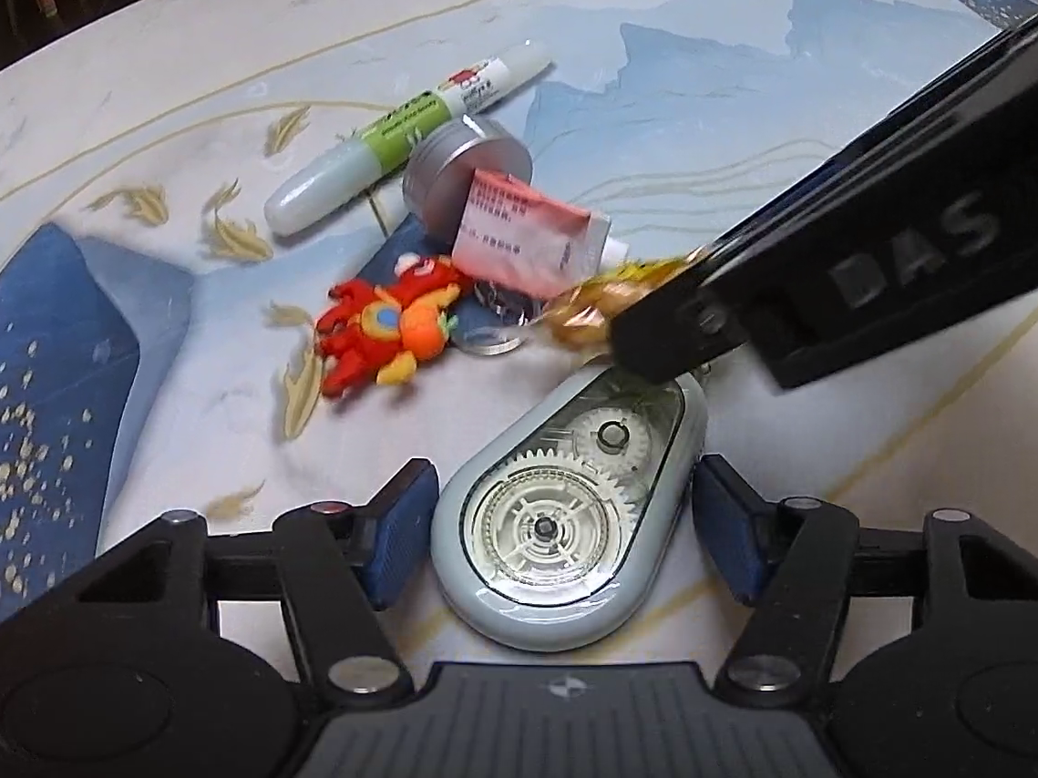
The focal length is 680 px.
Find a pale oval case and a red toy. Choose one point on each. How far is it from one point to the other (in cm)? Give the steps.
Pale oval case: pixel (554, 527), depth ≈ 14.2 cm
Red toy: pixel (362, 333), depth ≈ 18.1 cm
Difference in the image plane ≈ 6.7 cm
Depth difference = 18.1 − 14.2 = 3.9 cm
Distance = √(difference in the image plane² + depth difference²) = √(6.7² + 3.9²) = 7.8 cm
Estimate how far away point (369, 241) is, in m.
0.225
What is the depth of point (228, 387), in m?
0.188
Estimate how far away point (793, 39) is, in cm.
31.6
